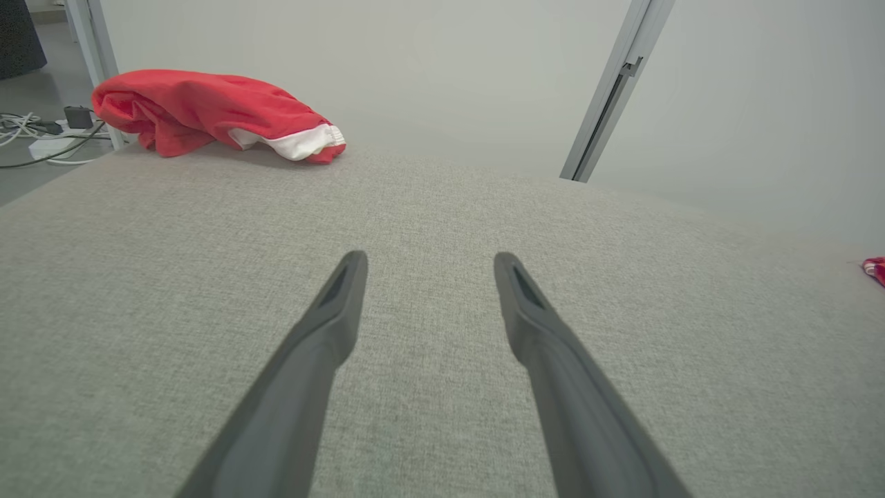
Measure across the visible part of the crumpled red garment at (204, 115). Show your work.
Physical span ≈ 21.5 cm
Opposite edges: (94, 110), (329, 121)
Apparent span = √((329 − 94)² + (121 − 110)²) = 235 px
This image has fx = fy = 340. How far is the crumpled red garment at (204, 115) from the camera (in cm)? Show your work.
Distance = focal length × physical span ÷ apparent span = 340 × 21.5 ÷ 235 = 31.1 cm
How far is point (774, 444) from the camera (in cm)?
17.4
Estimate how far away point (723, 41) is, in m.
0.574
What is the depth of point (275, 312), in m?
0.190
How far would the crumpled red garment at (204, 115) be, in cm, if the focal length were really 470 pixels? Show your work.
Distance = focal length × physical span ÷ apparent span = 470 × 21.5 ÷ 235 = 43.0 cm
